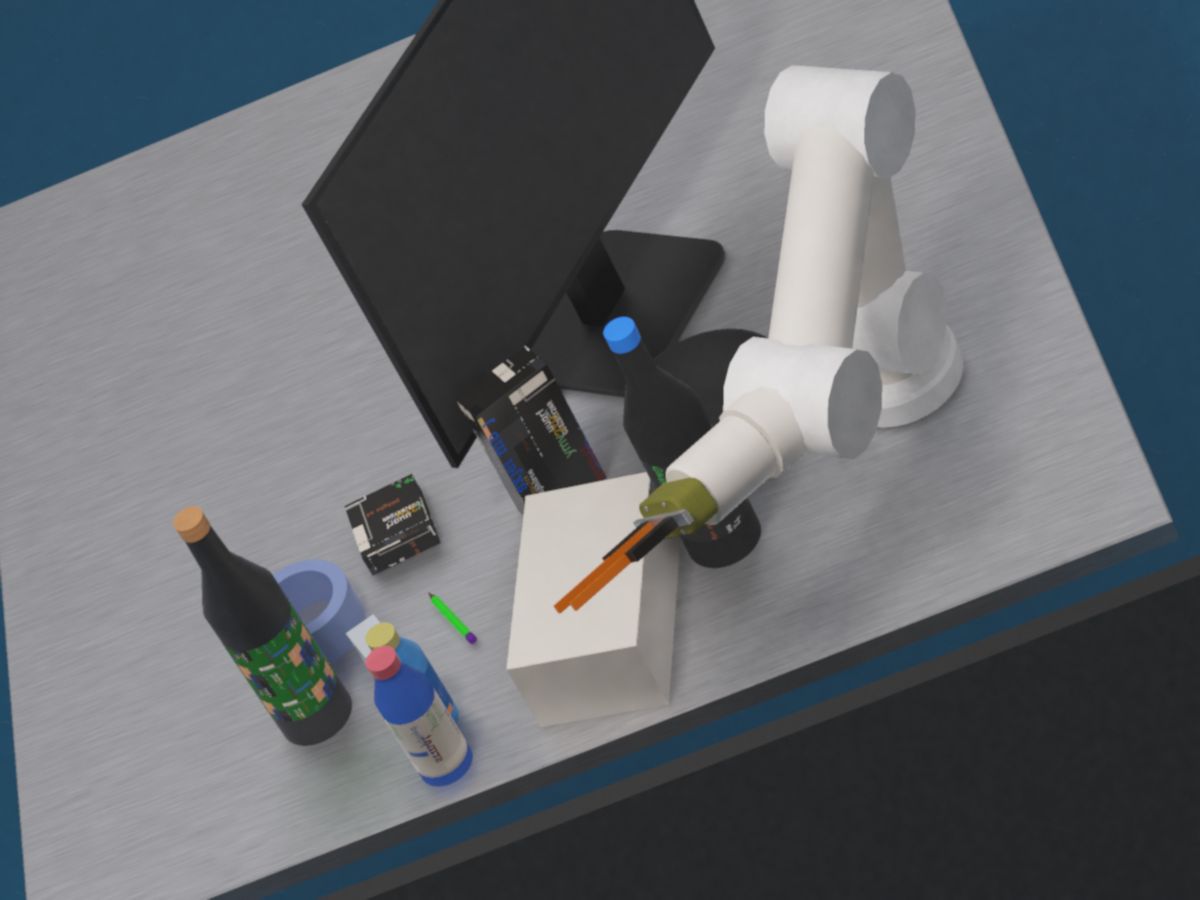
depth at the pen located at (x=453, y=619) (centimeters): 359
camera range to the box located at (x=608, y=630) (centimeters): 339
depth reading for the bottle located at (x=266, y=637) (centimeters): 345
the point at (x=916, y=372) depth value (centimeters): 352
